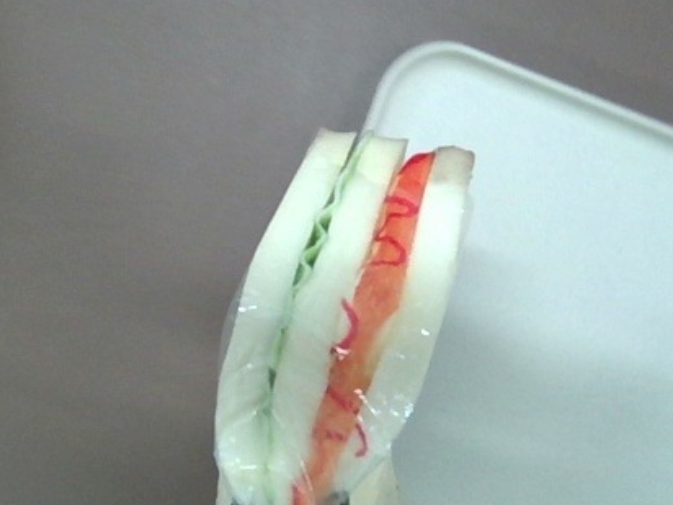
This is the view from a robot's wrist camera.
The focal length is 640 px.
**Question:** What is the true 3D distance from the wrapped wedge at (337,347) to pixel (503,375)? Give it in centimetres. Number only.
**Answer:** 22.4

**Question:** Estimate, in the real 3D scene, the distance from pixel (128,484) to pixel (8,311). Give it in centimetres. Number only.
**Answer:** 12.0

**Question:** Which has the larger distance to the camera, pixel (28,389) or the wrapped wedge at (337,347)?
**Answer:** pixel (28,389)

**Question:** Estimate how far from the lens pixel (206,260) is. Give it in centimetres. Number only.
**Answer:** 34.6

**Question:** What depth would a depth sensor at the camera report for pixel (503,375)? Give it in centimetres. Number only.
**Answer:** 33.9

